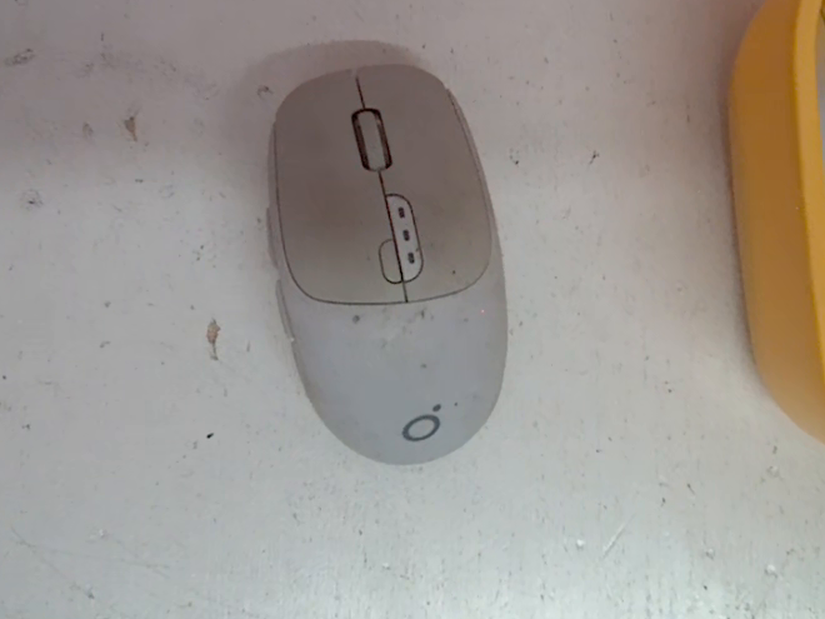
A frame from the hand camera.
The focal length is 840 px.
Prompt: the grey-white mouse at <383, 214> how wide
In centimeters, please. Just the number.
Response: 6.0

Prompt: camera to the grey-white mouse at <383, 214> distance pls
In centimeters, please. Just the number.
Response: 22.4

